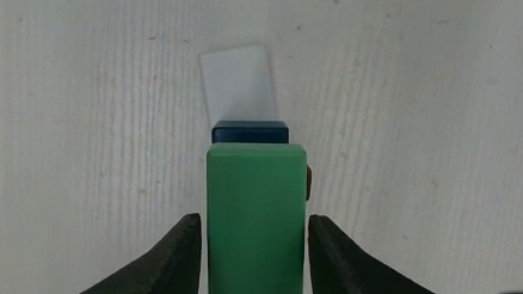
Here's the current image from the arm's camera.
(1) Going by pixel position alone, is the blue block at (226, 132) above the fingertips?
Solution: yes
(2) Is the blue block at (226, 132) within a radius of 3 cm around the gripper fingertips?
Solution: no
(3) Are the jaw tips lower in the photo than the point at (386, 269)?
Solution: no
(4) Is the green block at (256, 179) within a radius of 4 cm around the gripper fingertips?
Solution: yes
